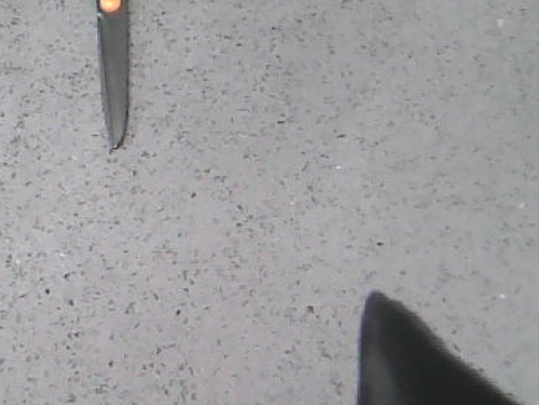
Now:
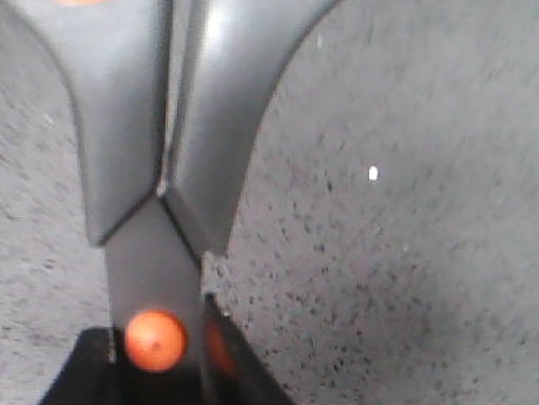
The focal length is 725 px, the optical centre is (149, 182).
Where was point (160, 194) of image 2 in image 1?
moved
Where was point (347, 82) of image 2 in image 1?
out of view
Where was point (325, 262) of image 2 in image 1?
[242, 17]
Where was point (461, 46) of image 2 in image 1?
out of view
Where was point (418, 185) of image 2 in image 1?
out of view
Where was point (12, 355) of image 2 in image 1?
out of view
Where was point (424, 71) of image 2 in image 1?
out of view
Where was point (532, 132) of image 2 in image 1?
out of view
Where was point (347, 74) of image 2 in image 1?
out of view
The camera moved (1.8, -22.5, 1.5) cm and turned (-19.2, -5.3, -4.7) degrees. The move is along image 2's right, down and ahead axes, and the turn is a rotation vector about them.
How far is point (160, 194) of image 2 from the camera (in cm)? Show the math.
Same point in image 1: it moved, so can't triangulate
Estimated depth ≈ 11.2 cm
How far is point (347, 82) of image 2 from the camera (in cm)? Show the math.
Same point in image 1: out of view, so can't triangulate
Estimated depth ≈ 31.4 cm
